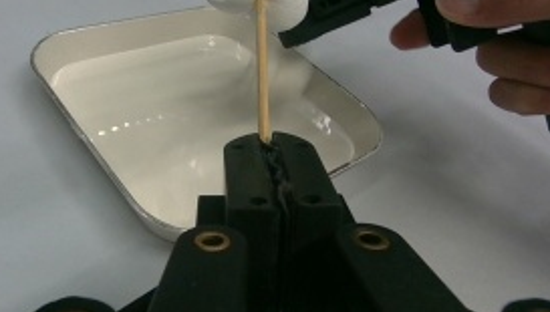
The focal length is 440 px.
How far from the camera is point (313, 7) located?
19.1 centimetres

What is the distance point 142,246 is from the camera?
174mm

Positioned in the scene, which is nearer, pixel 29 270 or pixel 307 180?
pixel 307 180

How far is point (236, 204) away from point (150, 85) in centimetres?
18.4

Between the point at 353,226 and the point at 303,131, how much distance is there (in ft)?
0.585

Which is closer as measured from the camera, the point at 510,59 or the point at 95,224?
the point at 95,224

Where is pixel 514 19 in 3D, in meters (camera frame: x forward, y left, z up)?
(0.173, -0.088, 0.051)

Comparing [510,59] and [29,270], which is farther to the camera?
[510,59]

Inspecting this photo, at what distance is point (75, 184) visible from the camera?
185 millimetres

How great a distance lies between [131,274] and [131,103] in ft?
0.334

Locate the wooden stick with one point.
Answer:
(260,67)

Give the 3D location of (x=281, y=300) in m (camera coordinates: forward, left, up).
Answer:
(0.084, -0.001, -0.028)

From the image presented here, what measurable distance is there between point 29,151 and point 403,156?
204 millimetres

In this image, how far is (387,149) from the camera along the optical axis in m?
0.267

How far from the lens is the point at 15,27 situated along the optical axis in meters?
0.250

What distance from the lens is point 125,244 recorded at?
173 millimetres

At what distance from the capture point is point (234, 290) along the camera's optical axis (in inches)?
2.38

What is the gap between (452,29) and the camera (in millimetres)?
196
